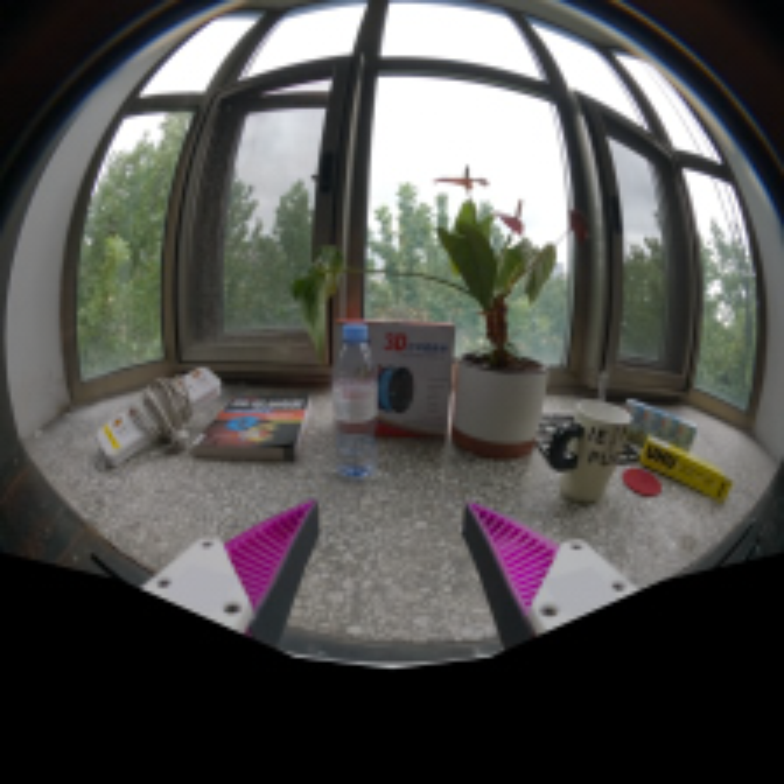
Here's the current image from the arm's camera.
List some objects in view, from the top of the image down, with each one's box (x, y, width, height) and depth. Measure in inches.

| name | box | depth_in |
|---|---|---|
| potted plant | [290, 168, 266, 290] | 18.1 |
| white product box | [368, 318, 87, 120] | 20.7 |
| clear plastic water bottle | [332, 322, 46, 158] | 15.4 |
| book | [189, 396, 119, 66] | 20.4 |
| white mug | [550, 399, 80, 105] | 12.7 |

